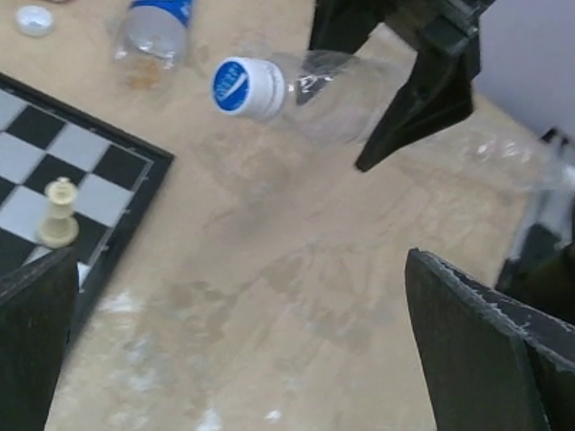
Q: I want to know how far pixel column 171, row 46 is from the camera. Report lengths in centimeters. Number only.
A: 48.8
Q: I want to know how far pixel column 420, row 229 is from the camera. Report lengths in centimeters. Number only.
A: 55.1
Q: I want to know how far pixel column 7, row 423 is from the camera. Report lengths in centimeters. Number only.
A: 10.9
